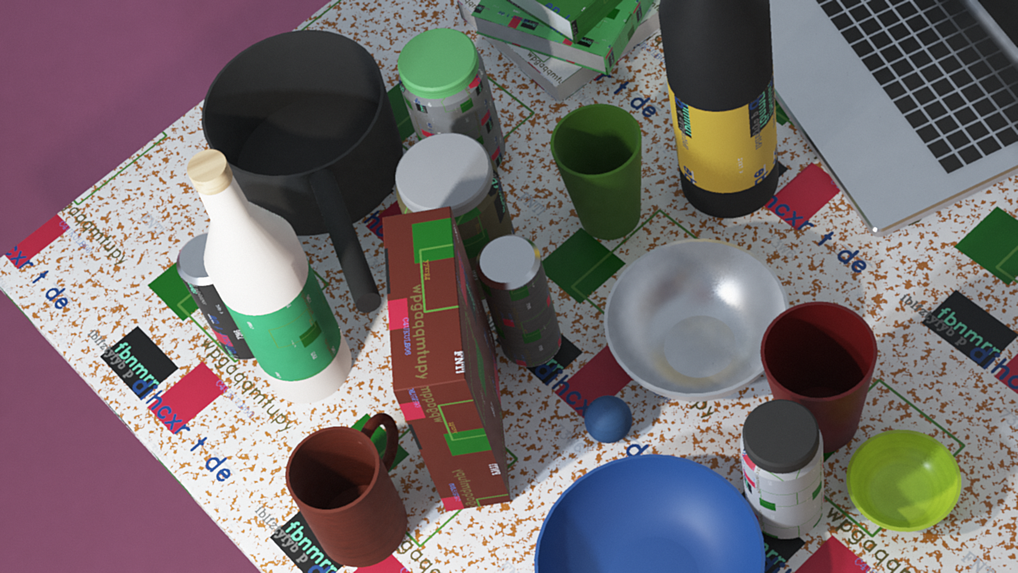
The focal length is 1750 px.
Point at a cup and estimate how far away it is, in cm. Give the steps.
Pixel: (599, 153)
Edge pixels: (596, 104), (596, 238)
Apparent span = 238 - 104 = 134 px
Physical span ≈ 12.3 cm
Distance = focal length · physical span / apparent span = 1750 · 12.3 / 134 = 160.6 cm
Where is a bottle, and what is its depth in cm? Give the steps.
Pixel: (269, 288)
Edge pixels: (221, 298), (303, 252)
Apparent span = √((303 - 221)² + (298 - 252)²) = 94 px
Physical span ≈ 7.4 cm
Distance = focal length · physical span / apparent span = 1750 · 7.4 / 94 = 137.8 cm
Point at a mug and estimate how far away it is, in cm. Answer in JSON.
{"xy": [341, 480], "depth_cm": 145.4}
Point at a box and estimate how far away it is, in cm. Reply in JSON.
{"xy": [444, 359], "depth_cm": 128.2}
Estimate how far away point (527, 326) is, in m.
1.45
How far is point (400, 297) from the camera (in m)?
1.32
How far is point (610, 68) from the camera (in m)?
1.63
